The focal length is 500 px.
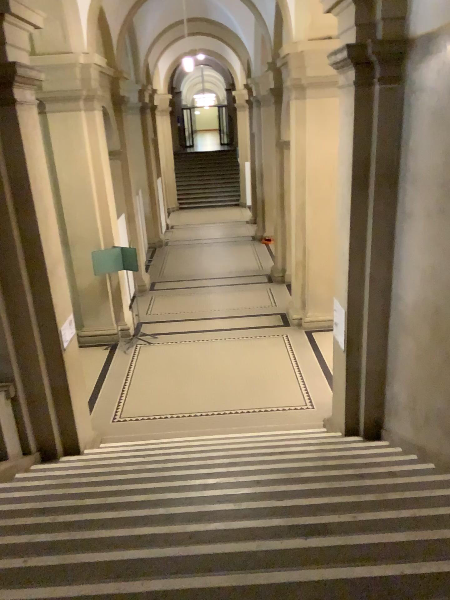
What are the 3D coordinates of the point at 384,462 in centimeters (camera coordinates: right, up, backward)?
(125, -131, -387)

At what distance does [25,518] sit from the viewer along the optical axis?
10.1ft

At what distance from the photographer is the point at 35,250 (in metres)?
4.66

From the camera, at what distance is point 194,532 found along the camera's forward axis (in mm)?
2568

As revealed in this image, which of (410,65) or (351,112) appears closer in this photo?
(410,65)

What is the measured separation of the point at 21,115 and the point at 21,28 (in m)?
0.80

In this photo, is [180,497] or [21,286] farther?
[21,286]

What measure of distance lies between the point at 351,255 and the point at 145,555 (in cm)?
319

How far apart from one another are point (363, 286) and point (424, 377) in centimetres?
117

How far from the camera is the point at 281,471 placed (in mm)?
3816

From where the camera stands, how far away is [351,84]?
4297 mm

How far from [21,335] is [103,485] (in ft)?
5.72

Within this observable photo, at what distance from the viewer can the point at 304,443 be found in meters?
4.80

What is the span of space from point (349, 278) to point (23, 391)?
329cm

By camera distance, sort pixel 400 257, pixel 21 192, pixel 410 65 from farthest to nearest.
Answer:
pixel 21 192 > pixel 400 257 > pixel 410 65

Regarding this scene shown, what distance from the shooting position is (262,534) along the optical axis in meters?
2.51

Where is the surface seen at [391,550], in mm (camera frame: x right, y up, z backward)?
(772, -1187, -2291)

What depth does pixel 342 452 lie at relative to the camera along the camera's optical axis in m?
4.31

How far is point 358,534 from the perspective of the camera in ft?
8.18

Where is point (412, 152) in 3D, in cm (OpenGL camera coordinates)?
(147, 110, -388)

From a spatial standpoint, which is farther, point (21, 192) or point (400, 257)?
point (21, 192)

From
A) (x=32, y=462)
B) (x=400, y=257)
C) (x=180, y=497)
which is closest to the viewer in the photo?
(x=180, y=497)

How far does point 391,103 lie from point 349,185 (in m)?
0.77
